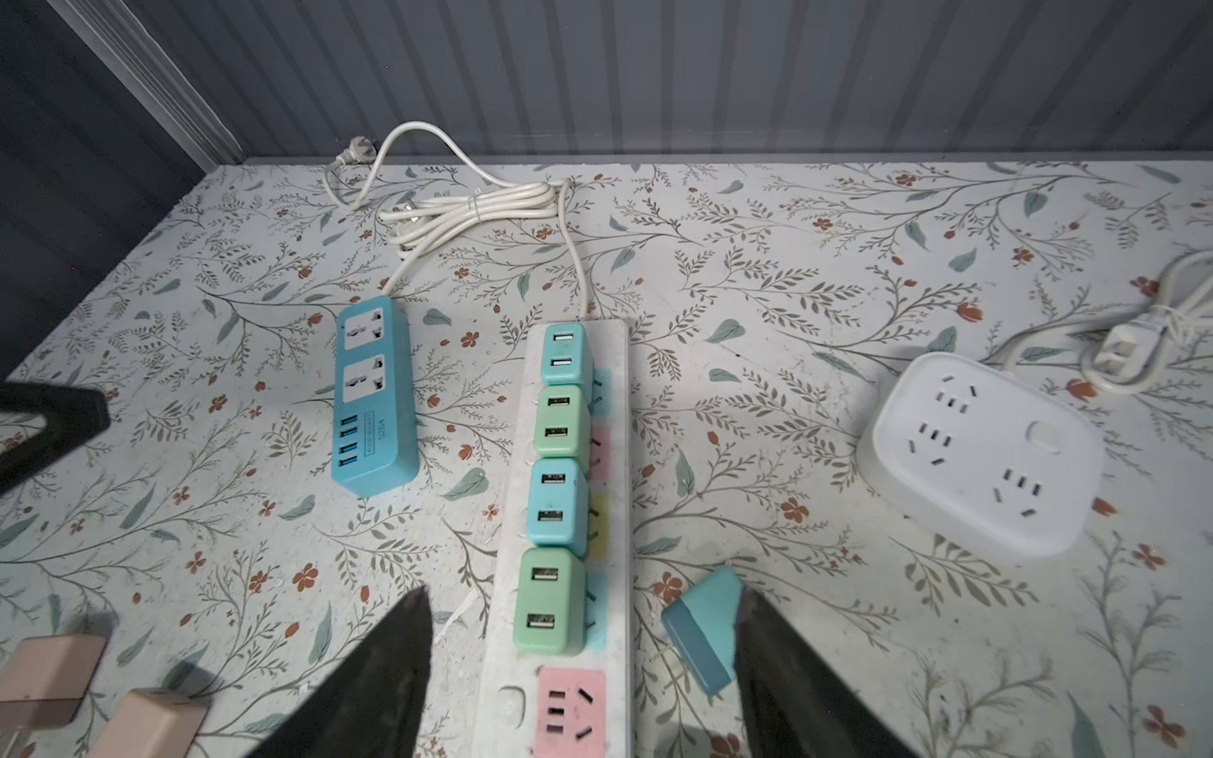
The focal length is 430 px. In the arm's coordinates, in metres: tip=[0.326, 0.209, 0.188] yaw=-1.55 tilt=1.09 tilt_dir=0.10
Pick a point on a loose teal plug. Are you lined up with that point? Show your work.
Loose teal plug: pixel (705, 630)
Where the gripper would land if lowered straight down: (625, 655)
Error right in the picture ~ 0.041 m
Error up in the picture ~ 0.010 m
Picture right, in the arm's axes = (cos(yaw), sin(yaw)) = (cos(-1.55), sin(-1.55)) = (0.021, -1.000)
Picture up, in the arm's axes = (-sin(yaw), cos(yaw)) = (1.000, 0.021)
Move = error right * picture right + error up * picture up = 0.041 * (0.021, -1.000) + 0.010 * (1.000, 0.021) = (0.011, -0.041) m
Goal = tip + move = (0.326, 0.209) + (0.011, -0.041) = (0.337, 0.168) m
Distance to move = sqrt(0.011**2 + (-0.041)**2) = 0.042 m
Lined up (within 0.02 m)? 0.042 >= 0.02, so no
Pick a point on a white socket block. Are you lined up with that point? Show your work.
White socket block: pixel (984, 452)
Where the gripper would land if lowered straight down: (625, 655)
Error right in the picture ~ 0.206 m
Error up in the picture ~ 0.087 m
Picture right, in the arm's axes = (cos(yaw), sin(yaw)) = (cos(-1.55), sin(-1.55)) = (0.021, -1.000)
Picture up, in the arm's axes = (-sin(yaw), cos(yaw)) = (1.000, 0.021)
Move = error right * picture right + error up * picture up = 0.206 * (0.021, -1.000) + 0.087 * (1.000, 0.021) = (0.091, -0.204) m
Goal = tip + move = (0.326, 0.209) + (0.091, -0.204) = (0.417, 0.005) m
Distance to move = sqrt(0.091**2 + (-0.204)**2) = 0.223 m
Lined up (within 0.02 m)? 0.223 >= 0.02, so no
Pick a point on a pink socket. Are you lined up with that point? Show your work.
Pink socket: pixel (569, 712)
Where the gripper would land if lowered straight down: (625, 655)
Error right in the picture ~ -0.028 m
Error up in the picture ~ -0.021 m
Picture right, in the arm's axes = (cos(yaw), sin(yaw)) = (cos(-1.55), sin(-1.55)) = (0.021, -1.000)
Picture up, in the arm's axes = (-sin(yaw), cos(yaw)) = (1.000, 0.021)
Move = error right * picture right + error up * picture up = -0.028 * (0.021, -1.000) + (-0.021) * (1.000, 0.021) = (-0.022, 0.028) m
Goal = tip + move = (0.326, 0.209) + (-0.022, 0.028) = (0.304, 0.237) m
Distance to move = sqrt((-0.022)**2 + 0.028**2) = 0.036 m
Lined up (within 0.02 m)? 0.036 >= 0.02, so no
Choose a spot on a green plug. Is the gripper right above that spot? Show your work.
Green plug: pixel (561, 421)
Where the gripper would land if lowered straight down: (625, 655)
Error right in the picture ~ -0.026 m
Error up in the picture ~ 0.102 m
Picture right, in the arm's axes = (cos(yaw), sin(yaw)) = (cos(-1.55), sin(-1.55)) = (0.021, -1.000)
Picture up, in the arm's axes = (-sin(yaw), cos(yaw)) = (1.000, 0.021)
Move = error right * picture right + error up * picture up = -0.026 * (0.021, -1.000) + 0.102 * (1.000, 0.021) = (0.101, 0.028) m
Goal = tip + move = (0.326, 0.209) + (0.101, 0.028) = (0.427, 0.237) m
Distance to move = sqrt(0.101**2 + 0.028**2) = 0.105 m
Lined up (within 0.02 m)? 0.105 >= 0.02, so no
